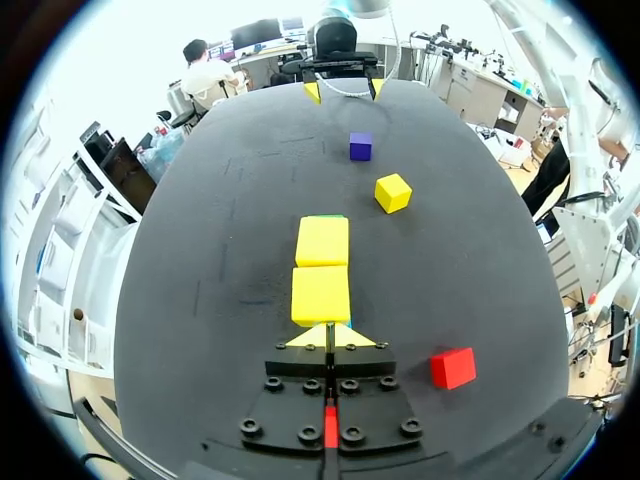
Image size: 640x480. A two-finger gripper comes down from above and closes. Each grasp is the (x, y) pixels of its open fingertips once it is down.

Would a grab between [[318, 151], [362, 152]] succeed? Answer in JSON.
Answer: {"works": false, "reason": "finger_hits_object"}

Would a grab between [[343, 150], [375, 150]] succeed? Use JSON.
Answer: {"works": true}

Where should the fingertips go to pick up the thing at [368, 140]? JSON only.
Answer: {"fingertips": [[342, 150], [377, 152]]}

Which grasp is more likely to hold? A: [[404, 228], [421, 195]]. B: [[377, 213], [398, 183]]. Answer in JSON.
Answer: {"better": "B", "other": "slips"}

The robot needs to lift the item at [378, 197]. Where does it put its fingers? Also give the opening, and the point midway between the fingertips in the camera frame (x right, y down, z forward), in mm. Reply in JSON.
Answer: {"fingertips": [[369, 213], [416, 192]], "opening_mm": 74, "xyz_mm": [77, -51, 239]}

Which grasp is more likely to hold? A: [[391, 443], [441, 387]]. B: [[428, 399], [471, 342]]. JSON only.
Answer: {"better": "B", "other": "finger_hits_object"}

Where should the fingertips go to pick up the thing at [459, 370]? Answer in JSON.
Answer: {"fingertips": [[411, 375], [478, 358]]}

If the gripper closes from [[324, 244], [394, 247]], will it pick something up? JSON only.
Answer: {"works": false, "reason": "finger_hits_object"}

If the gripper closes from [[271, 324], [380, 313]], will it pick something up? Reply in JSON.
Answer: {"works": true}

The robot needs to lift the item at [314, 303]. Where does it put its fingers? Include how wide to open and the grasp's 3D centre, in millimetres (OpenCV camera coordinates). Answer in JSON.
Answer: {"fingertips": [[287, 281], [363, 281]], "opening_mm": 52, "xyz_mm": [-3, 25, 143]}

